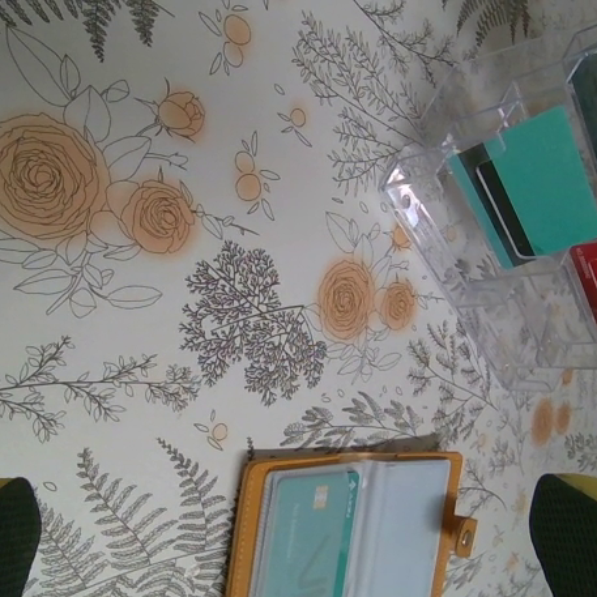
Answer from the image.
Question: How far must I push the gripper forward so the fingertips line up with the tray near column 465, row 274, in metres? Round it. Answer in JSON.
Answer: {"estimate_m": 0.23}

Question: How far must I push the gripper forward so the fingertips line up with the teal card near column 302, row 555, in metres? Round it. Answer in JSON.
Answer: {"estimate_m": 0.09}

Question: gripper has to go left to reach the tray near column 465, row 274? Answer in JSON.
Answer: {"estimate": false}

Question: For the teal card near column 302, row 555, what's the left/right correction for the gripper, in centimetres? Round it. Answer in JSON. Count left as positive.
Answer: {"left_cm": -1}

